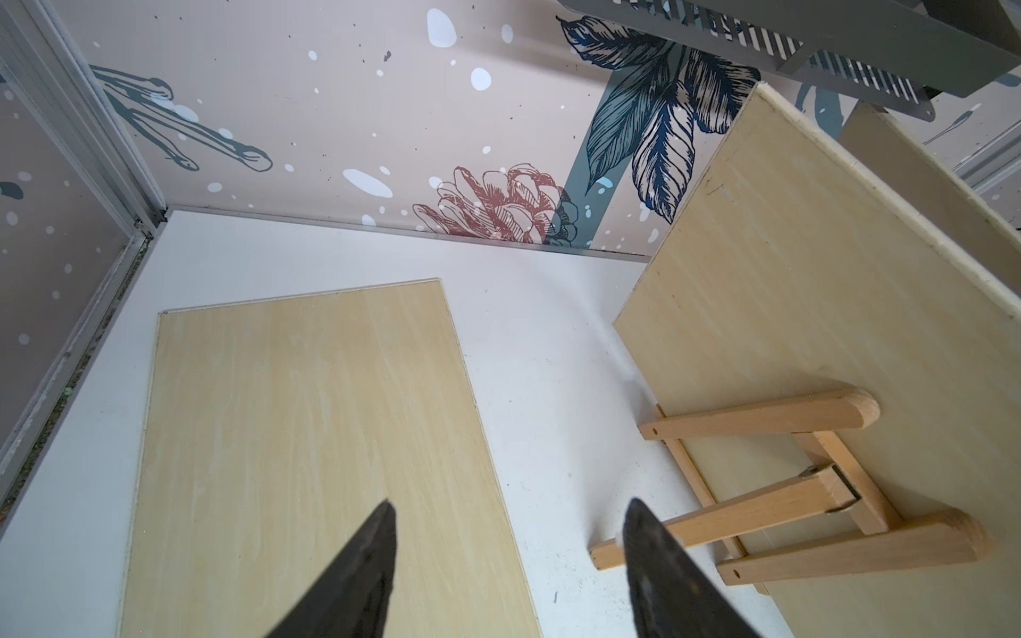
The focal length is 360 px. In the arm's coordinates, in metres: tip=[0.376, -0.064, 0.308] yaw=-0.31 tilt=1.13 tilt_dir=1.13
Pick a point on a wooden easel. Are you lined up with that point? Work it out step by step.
Wooden easel: pixel (827, 410)
Where the gripper would land if lowered vertically: (421, 573)
Offset right in the picture ≈ 0.214 m
Offset up in the picture ≈ 0.069 m
Picture right, in the arm's axes = (cos(yaw), sin(yaw)) = (cos(-0.31), sin(-0.31)) = (0.952, -0.305)
Picture up, in the arm's axes = (-sin(yaw), cos(yaw)) = (0.305, 0.952)
Move = offset right * picture right + offset up * picture up = 0.214 * (0.952, -0.305) + 0.069 * (0.305, 0.952) = (0.225, 0.000) m
New position = tip + move = (0.376, -0.064) + (0.225, 0.000) = (0.601, -0.064) m
Length of the move = sqrt(0.225^2 + 0.000^2) = 0.225 m
Lined up (within 0.02 m)? 0.225 >= 0.02, so no
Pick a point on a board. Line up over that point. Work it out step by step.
Board: pixel (314, 413)
Where the gripper would land if lowered vertically: (421, 573)
Offset right in the picture ≈ -0.124 m
Offset up in the picture ≈ 0.126 m
Picture right, in the arm's axes = (cos(yaw), sin(yaw)) = (cos(-0.31), sin(-0.31)) = (0.952, -0.305)
Picture up, in the arm's axes = (-sin(yaw), cos(yaw)) = (0.305, 0.952)
Move = offset right * picture right + offset up * picture up = -0.124 * (0.952, -0.305) + 0.126 * (0.305, 0.952) = (-0.080, 0.158) m
New position = tip + move = (0.376, -0.064) + (-0.080, 0.158) = (0.296, 0.094) m
Length of the move = sqrt((-0.080)^2 + 0.158^2) = 0.177 m
Lined up before moving (within 0.02 m)? 0.177 >= 0.02, so no
